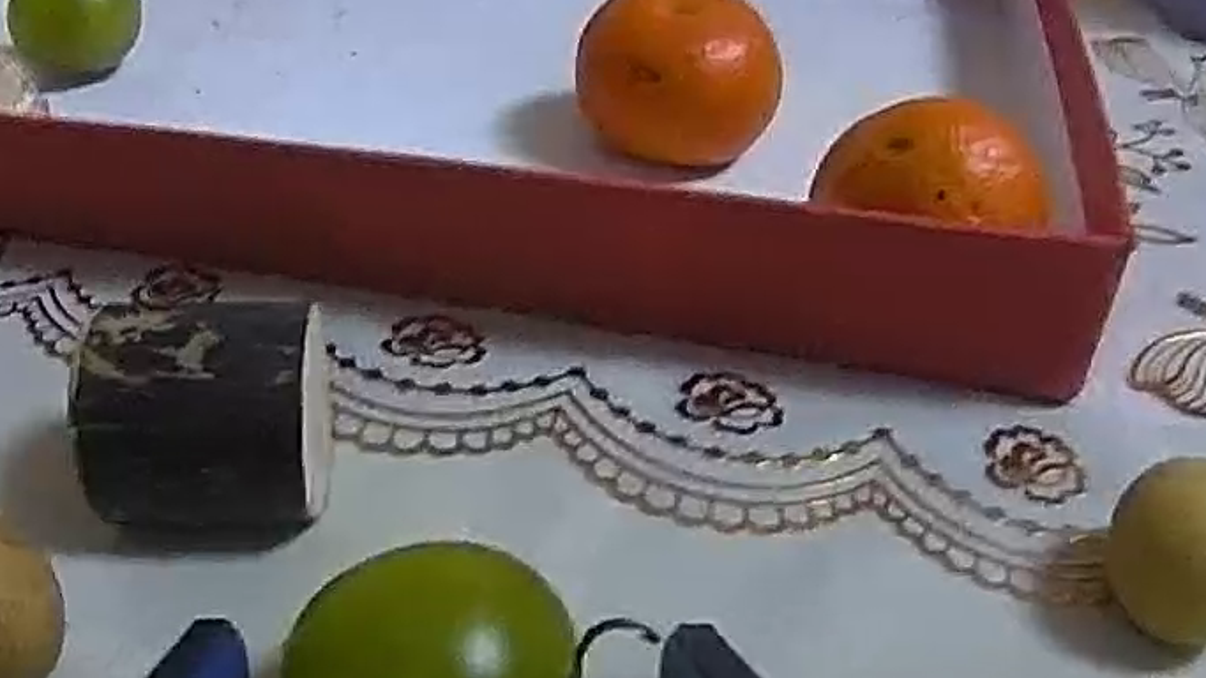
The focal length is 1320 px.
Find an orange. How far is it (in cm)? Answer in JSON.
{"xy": [682, 73], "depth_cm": 26.5}
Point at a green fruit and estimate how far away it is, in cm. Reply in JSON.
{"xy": [426, 662], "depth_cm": 13.0}
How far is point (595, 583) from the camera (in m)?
0.190
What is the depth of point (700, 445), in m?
0.212
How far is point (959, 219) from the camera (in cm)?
20.4
